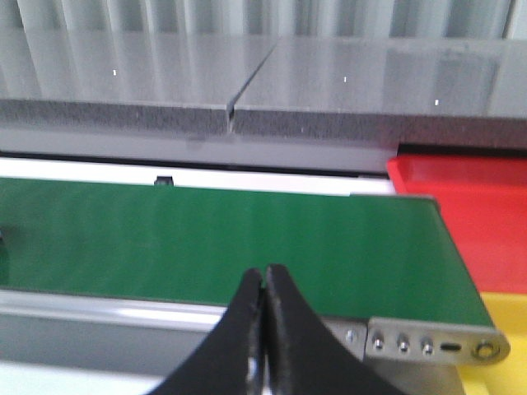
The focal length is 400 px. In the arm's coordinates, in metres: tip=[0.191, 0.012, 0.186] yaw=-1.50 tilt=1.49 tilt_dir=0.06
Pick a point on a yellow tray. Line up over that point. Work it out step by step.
Yellow tray: pixel (502, 309)
Going straight down, the gripper lands: below the image
Offset right in the image ≈ 0.185 m
Offset up in the image ≈ 0.155 m
Image right, in the arm's axes = (cos(yaw), sin(yaw)) = (cos(-1.50), sin(-1.50)) = (0.071, -0.997)
Image up, in the arm's axes = (-sin(yaw), cos(yaw)) = (0.997, 0.071)
Move = offset right · image right + offset up · image up = 0.185 · (0.071, -0.997) + 0.155 · (0.997, 0.071) = (0.168, -0.173) m
New position = tip + move = (0.191, 0.012) + (0.168, -0.173) = (0.359, -0.161) m
Length of the move = √(0.168² + (-0.173)²) = 0.241 m
Lined up before the move (within 0.02 m)? 0.241 ≥ 0.02, so no
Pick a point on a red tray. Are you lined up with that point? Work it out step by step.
Red tray: pixel (465, 214)
Going straight down, the gripper lands: below the image
Offset right in the image ≈ 0.236 m
Offset up in the image ≈ 0.326 m
Image right, in the arm's axes = (cos(yaw), sin(yaw)) = (cos(-1.50), sin(-1.50)) = (0.071, -0.997)
Image up, in the arm's axes = (-sin(yaw), cos(yaw)) = (0.997, 0.071)
Move = offset right · image right + offset up · image up = 0.236 · (0.071, -0.997) + 0.326 · (0.997, 0.071) = (0.342, -0.212) m
New position = tip + move = (0.191, 0.012) + (0.342, -0.212) = (0.533, -0.200) m
Length of the move = √(0.342² + (-0.212)²) = 0.402 m
Lined up (within 0.02 m)? 0.402 ≥ 0.02, so no
